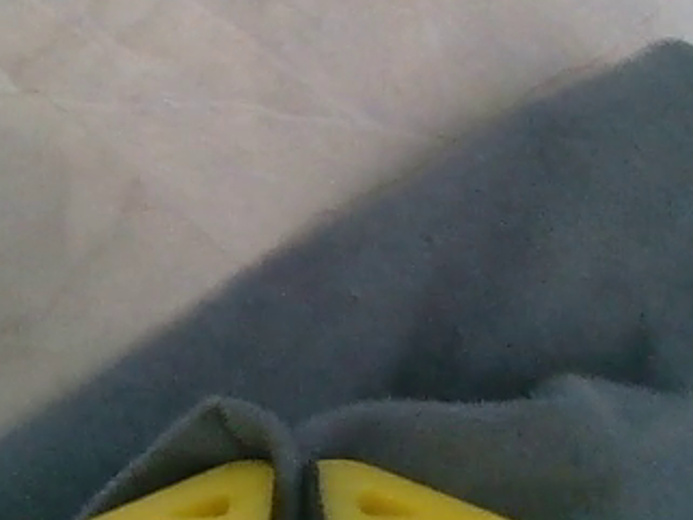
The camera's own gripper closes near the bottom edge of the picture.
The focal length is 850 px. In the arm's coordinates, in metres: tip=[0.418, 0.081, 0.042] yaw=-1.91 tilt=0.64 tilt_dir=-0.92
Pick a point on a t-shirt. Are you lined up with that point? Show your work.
T-shirt: at (575, 272)
Where the gripper would land, going straight down: (223, 451)
Error right in the picture ~ 0.053 m
Error up in the picture ~ 0.024 m
Picture right, in the arm's axes = (cos(yaw), sin(yaw)) = (cos(-1.91), sin(-1.91)) = (-0.333, -0.943)
Picture up, in the arm's axes = (-sin(yaw), cos(yaw)) = (0.943, -0.333)
Move = error right * picture right + error up * picture up = 0.053 * (-0.333, -0.943) + 0.024 * (0.943, -0.333) = (0.005, -0.058) m
Target = tip + move = (0.418, 0.081) + (0.005, -0.058) = (0.423, 0.023) m
Distance to move = sqrt(0.005**2 + (-0.058)**2) = 0.058 m
Lined up (within 0.02 m)? 0.058 >= 0.02, so no
